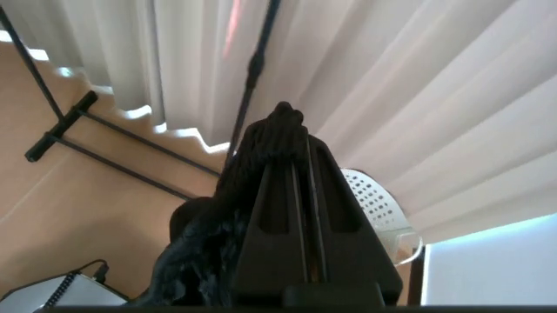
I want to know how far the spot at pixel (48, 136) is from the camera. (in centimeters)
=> 121.7
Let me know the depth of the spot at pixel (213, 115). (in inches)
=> 46.2
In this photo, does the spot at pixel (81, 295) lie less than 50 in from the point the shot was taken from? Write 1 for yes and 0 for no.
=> 1
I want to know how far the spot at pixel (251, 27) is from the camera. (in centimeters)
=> 84.3
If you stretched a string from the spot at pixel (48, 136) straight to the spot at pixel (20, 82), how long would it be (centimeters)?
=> 36.1
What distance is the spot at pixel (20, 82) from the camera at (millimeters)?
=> 1325
